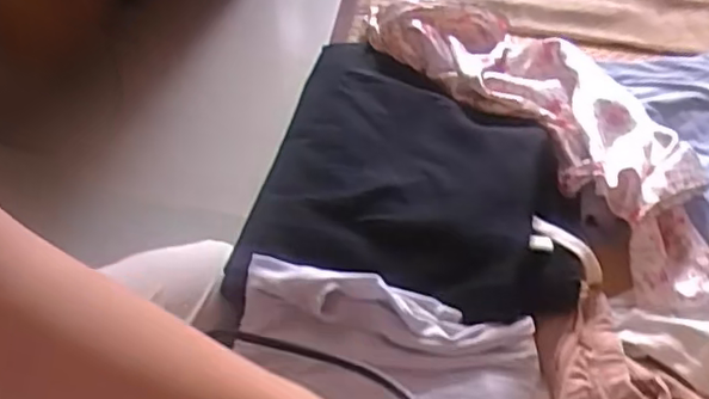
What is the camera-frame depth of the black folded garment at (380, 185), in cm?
63.8
